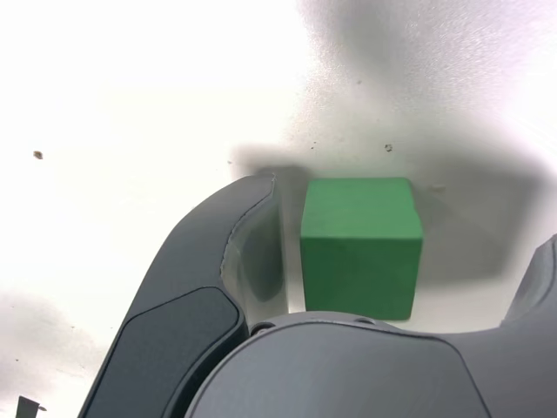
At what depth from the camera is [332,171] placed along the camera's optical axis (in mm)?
140

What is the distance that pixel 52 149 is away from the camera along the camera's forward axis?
15.9 cm

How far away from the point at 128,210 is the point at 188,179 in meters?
0.04

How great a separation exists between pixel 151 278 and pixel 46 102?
11.5 centimetres

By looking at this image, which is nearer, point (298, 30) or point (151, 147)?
point (298, 30)

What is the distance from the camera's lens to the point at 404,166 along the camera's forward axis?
134mm

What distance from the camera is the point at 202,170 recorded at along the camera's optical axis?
151mm

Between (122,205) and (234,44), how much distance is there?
0.10 m

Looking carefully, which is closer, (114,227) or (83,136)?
(83,136)

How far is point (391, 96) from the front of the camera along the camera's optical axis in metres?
0.12

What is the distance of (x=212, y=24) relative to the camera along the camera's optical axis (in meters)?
0.12

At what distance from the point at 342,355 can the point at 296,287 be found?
0.411ft

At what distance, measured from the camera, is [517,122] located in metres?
0.12

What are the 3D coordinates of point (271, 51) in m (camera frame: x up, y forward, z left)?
(0.055, 0.119, 0.002)

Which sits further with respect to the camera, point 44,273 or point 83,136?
point 44,273

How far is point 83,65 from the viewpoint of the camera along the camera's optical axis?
0.439 feet

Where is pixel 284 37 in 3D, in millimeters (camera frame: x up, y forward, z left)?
(59, 116, -3)

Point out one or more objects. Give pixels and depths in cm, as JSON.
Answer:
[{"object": "green cube", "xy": [361, 246], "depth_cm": 10.5}]
